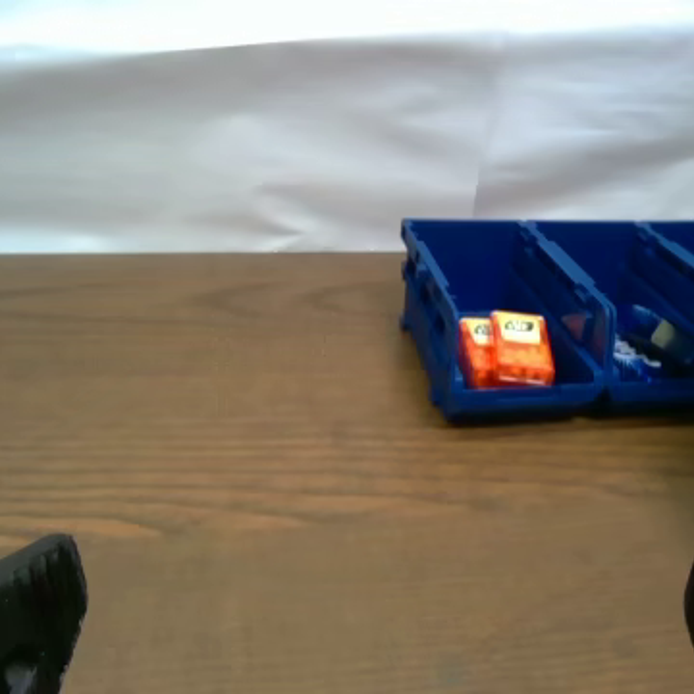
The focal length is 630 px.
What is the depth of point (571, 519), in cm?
33.5
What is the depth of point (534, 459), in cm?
37.4
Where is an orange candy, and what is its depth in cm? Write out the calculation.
Location: (521, 334)
Opposite edges: (495, 350), (549, 345)
Span in the image = sqrt((549 - 495)^2 + (350 - 345)^2) = 54 px
True span ≈ 3.5 cm
Depth = focal length * true span / span in the image = 630 * 3.5 / 54 = 40.8 cm
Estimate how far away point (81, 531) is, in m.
0.310
